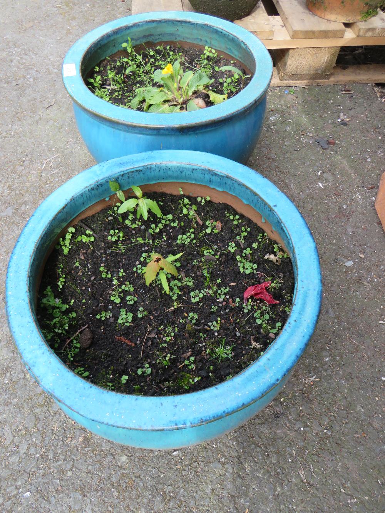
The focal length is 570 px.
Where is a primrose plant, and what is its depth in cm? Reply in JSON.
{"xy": [176, 91], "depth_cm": 117.0}
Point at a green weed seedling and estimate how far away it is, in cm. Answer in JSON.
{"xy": [139, 204], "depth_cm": 99.7}
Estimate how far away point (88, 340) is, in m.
0.920
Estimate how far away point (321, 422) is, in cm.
104.9
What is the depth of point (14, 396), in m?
1.081
